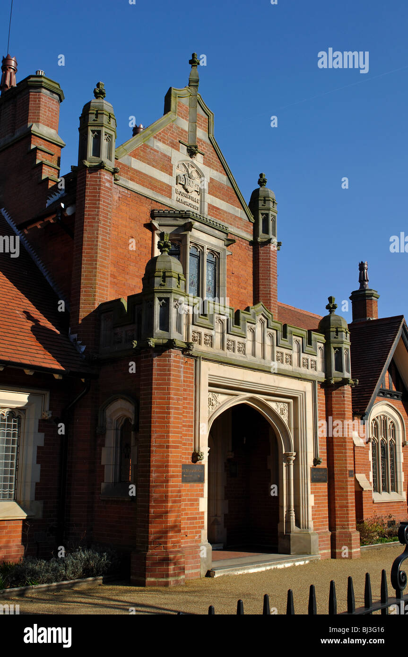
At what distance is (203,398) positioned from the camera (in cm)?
1186

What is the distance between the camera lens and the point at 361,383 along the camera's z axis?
20703 millimetres

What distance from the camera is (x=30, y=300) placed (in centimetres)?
1306

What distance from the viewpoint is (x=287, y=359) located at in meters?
14.4

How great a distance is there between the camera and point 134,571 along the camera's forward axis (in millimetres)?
10391

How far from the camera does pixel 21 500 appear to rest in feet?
37.6

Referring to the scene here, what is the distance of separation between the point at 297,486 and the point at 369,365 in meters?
8.10

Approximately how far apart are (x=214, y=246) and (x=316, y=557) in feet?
26.0

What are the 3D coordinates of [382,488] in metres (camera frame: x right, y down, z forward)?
(6.15, 5.54, 21.03)

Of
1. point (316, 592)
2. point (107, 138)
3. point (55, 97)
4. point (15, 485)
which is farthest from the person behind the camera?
point (55, 97)

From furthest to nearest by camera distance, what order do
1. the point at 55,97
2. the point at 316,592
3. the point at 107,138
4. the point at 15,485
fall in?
the point at 55,97 > the point at 107,138 > the point at 15,485 > the point at 316,592

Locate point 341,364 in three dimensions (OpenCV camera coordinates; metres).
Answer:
(3.55, 0.92, 15.73)

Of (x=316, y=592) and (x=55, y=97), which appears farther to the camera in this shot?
(x=55, y=97)

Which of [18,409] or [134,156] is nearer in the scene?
[18,409]

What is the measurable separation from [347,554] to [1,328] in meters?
9.67

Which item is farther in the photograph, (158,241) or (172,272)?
(158,241)

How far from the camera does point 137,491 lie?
10.9 metres

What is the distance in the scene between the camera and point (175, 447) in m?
10.9

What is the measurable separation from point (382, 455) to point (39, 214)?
1416cm

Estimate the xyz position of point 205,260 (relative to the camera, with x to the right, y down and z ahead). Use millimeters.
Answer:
(48, -1738, 15508)

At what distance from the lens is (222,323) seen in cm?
1263

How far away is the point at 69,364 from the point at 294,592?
583 centimetres

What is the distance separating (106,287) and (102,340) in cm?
125
